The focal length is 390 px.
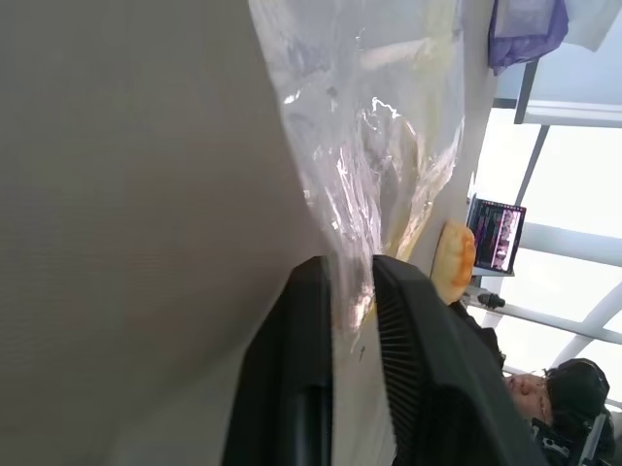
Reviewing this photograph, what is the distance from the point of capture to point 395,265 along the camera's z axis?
0.090m

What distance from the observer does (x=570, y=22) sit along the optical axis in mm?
443

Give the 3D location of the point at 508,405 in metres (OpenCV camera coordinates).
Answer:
(0.034, 0.029, 0.066)

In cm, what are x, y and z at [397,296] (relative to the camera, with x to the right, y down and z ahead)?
(1.8, 1.1, 7.7)

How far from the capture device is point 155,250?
0.226 ft

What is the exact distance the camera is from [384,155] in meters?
0.148

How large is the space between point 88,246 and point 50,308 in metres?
0.011

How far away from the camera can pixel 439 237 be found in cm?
40.0

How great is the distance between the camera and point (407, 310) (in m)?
0.073

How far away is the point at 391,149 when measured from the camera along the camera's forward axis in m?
0.154

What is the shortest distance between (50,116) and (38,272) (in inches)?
0.86

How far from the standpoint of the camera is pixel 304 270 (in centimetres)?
8.3

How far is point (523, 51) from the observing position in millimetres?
448

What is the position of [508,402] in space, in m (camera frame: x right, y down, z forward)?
(0.035, 0.028, 0.066)
